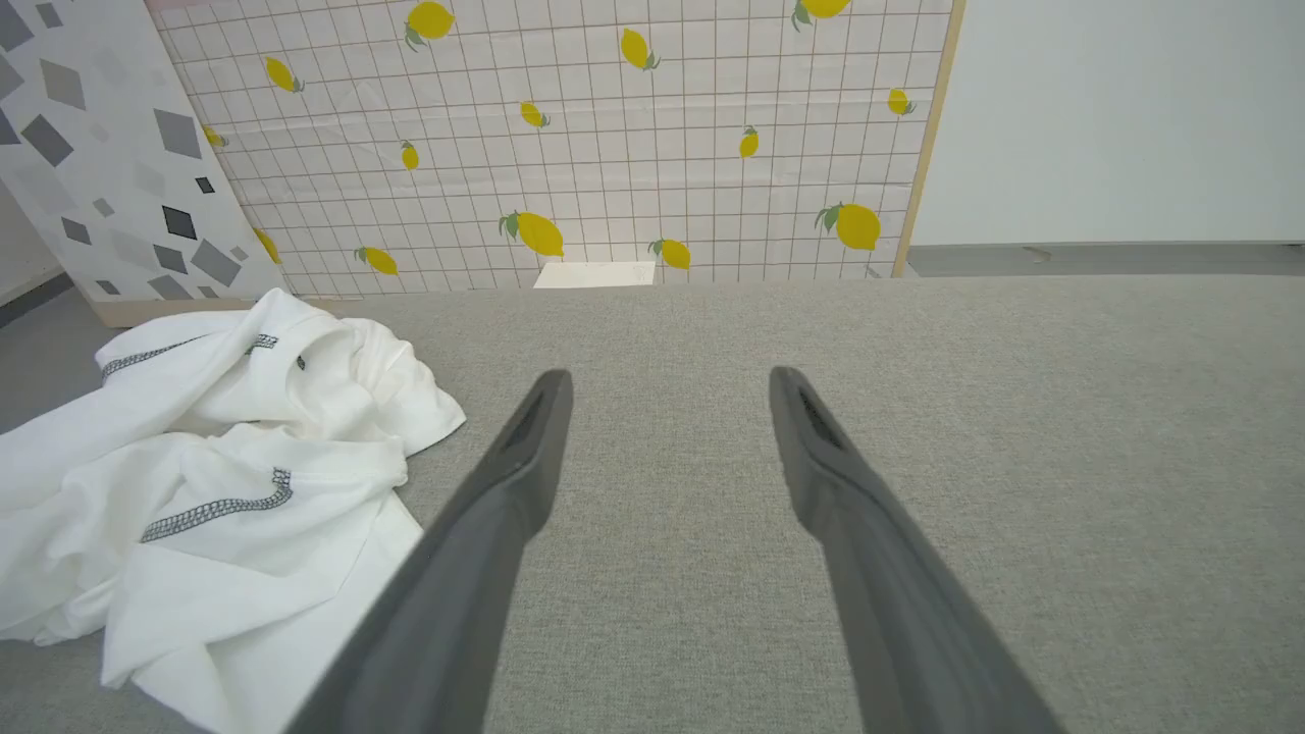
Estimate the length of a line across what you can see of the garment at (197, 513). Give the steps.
Physical span ≈ 18.9 cm
Endpoints: (125, 680), (291, 297)
Span in the image = √((291 - 125)² + (680 - 297)²) = 417 px
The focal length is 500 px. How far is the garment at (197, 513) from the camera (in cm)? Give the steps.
Depth = focal length × physical span / span in the image = 500 × 18.9 / 417 = 22.7 cm
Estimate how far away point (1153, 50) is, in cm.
85.6
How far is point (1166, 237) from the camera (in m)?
1.058
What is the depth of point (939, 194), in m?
1.041
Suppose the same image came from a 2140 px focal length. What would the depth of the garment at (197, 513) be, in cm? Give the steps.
Depth = focal length × physical span / span in the image = 2140 × 18.9 / 417 = 97.0 cm
